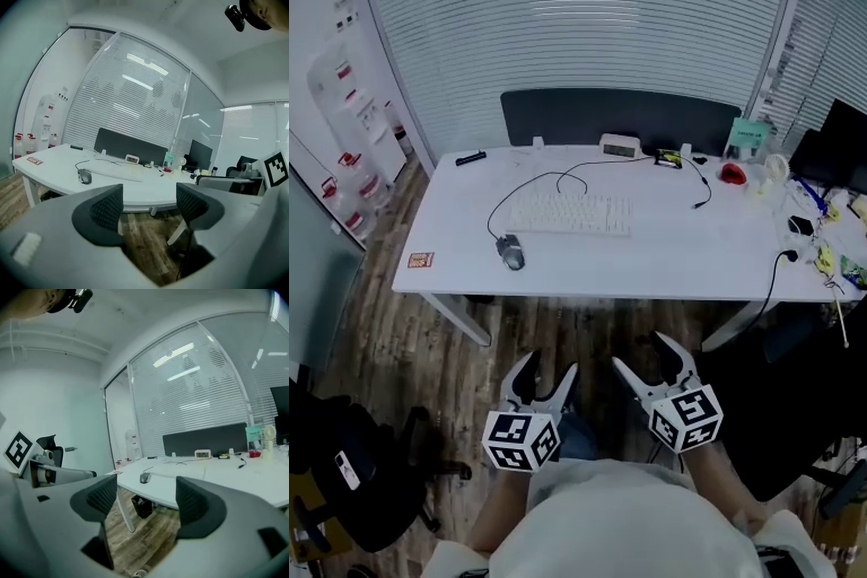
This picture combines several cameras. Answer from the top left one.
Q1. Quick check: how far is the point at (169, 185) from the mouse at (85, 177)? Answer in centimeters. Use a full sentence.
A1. The distance of the point at (169, 185) from the mouse at (85, 177) is about 52.9cm.

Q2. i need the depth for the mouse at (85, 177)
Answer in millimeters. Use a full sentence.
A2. The distance between the lens and the mouse at (85, 177) is 335mm.

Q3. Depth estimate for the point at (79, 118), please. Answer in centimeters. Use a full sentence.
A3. The z-distance from the camera to the point at (79, 118) is 73.7cm.

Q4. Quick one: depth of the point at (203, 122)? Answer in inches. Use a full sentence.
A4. Looking through the camera, the point at (203, 122) is about 49.1in away.

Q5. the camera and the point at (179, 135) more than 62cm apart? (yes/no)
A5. yes

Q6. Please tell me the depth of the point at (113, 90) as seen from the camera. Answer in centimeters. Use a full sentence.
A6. From the viewpoint of this photo, the point at (113, 90) is 80.7cm away.

